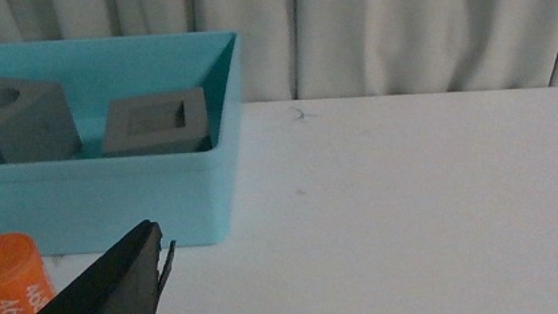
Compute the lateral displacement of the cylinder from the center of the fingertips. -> left by 7.8 inches
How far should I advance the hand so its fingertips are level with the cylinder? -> 5.9 inches
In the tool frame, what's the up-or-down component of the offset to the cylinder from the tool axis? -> down by 7.4 inches
